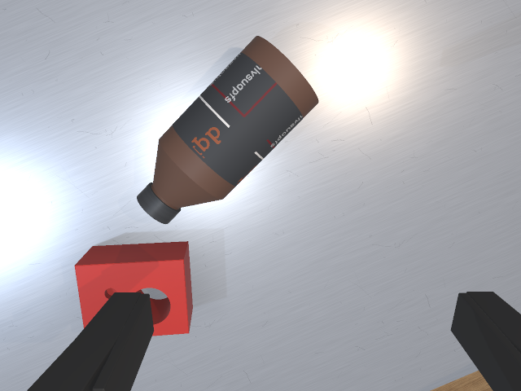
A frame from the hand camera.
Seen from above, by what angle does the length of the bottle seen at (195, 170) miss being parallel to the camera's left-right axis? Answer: 45°
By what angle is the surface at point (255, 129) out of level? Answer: 18°
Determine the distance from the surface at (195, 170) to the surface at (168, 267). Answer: 84 mm
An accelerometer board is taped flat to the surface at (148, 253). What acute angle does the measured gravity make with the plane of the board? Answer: 0°
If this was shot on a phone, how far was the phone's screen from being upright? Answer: 75°
